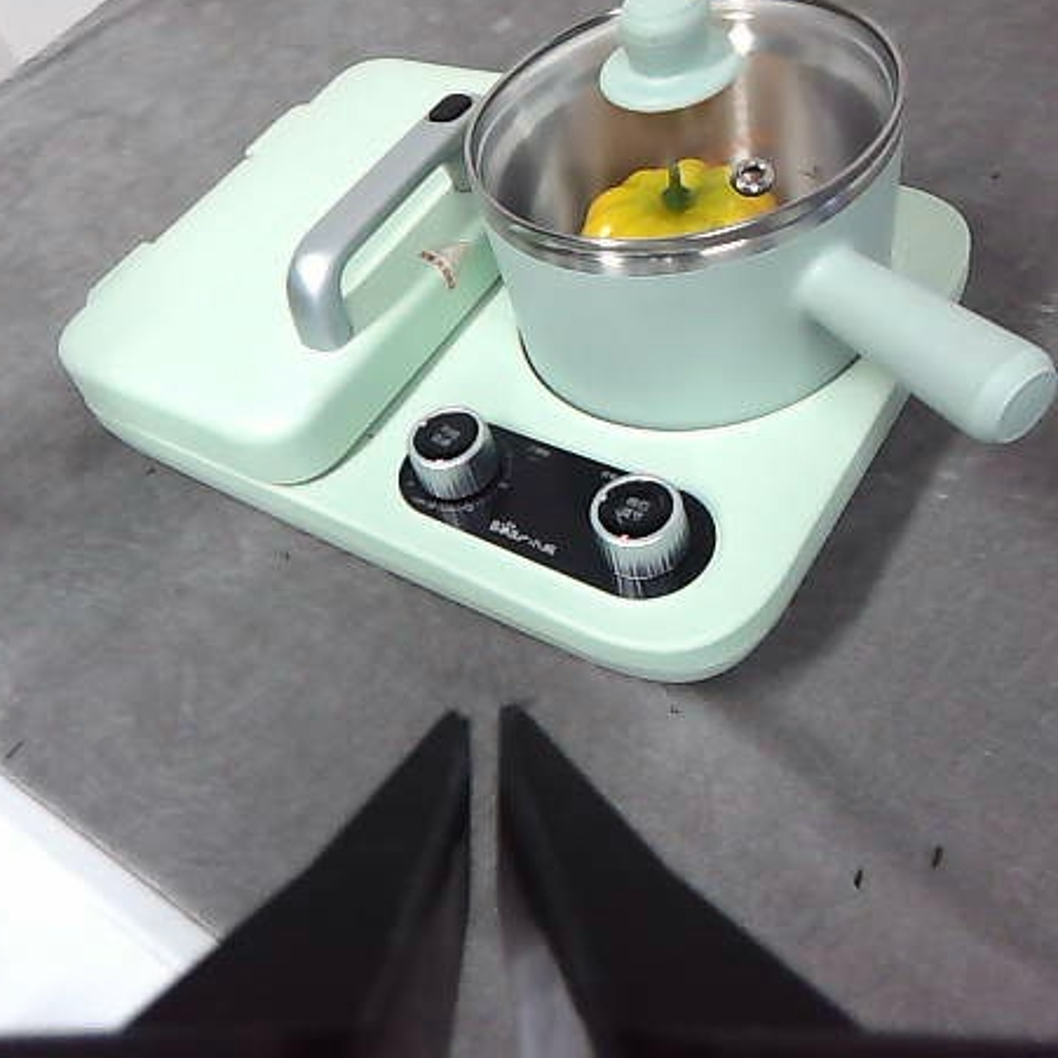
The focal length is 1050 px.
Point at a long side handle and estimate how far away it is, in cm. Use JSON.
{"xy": [927, 355], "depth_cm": 32.6}
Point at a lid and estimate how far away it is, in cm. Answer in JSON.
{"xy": [690, 125], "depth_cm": 38.1}
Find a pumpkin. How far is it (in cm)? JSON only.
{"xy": [676, 202], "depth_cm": 39.8}
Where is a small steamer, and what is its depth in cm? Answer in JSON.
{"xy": [707, 306], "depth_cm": 35.9}
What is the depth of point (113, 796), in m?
0.434
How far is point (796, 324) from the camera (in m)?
0.371
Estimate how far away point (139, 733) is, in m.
0.450
